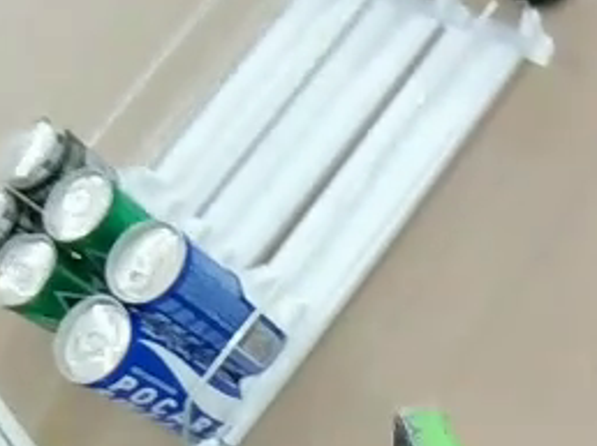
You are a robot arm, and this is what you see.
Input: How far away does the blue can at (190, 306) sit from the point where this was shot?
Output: 47.4 cm from the camera.
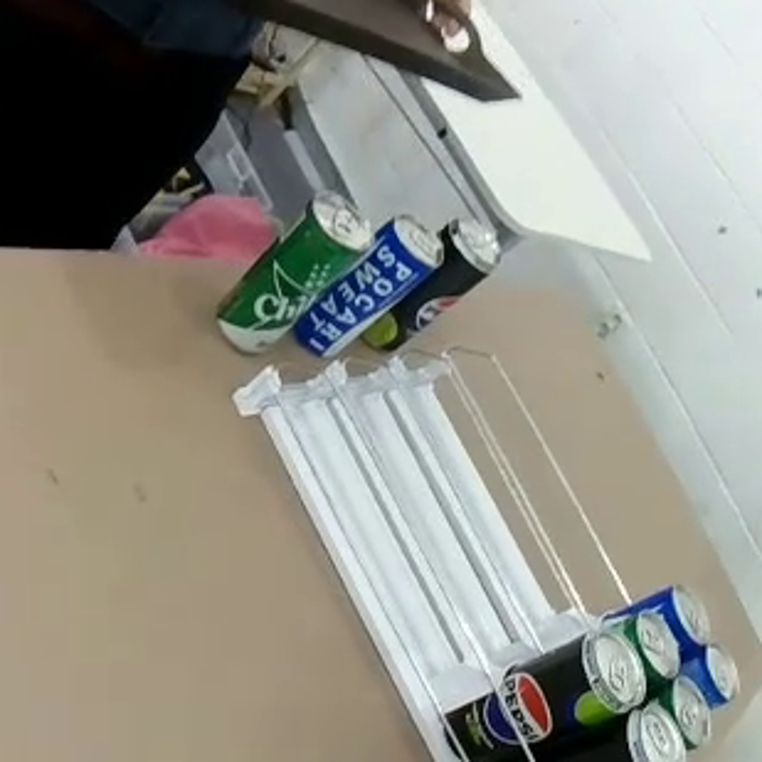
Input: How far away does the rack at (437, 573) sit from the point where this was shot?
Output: 68.8 cm from the camera.
